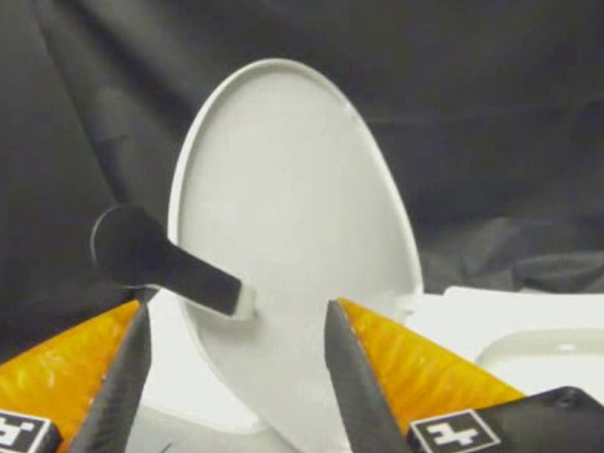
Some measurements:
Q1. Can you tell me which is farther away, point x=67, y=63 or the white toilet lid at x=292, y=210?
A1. point x=67, y=63

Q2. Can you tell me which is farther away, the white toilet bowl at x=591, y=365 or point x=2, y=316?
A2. point x=2, y=316

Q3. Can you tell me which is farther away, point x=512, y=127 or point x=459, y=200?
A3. point x=459, y=200

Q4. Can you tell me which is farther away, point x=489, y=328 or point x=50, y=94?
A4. point x=50, y=94

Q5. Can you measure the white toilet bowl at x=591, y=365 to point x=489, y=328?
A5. around 245 millimetres

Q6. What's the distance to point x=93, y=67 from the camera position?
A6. around 1095 millimetres

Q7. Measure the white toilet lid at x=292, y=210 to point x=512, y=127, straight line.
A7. around 759 millimetres

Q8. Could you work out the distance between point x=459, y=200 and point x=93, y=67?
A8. around 1065 millimetres

